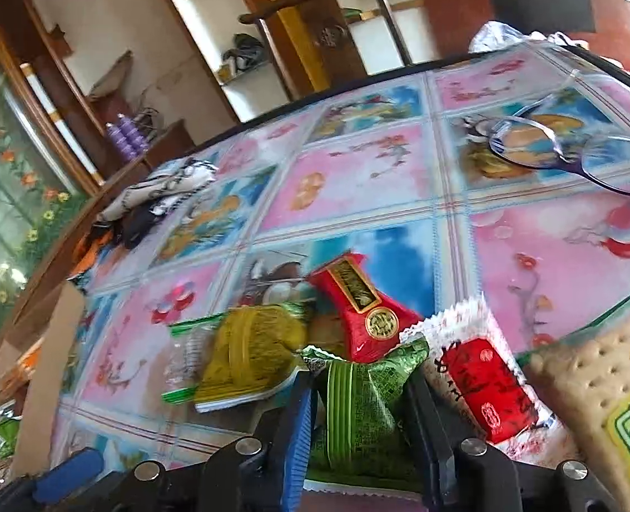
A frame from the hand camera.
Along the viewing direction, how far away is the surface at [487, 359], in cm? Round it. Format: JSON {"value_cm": 10}
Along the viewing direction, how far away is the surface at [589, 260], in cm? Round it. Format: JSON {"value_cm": 12}
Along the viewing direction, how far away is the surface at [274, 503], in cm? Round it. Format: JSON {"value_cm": 6}
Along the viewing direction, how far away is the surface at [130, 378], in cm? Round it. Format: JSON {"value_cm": 21}
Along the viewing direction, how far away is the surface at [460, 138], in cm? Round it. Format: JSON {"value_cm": 24}
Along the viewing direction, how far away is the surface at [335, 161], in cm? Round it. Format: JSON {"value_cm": 29}
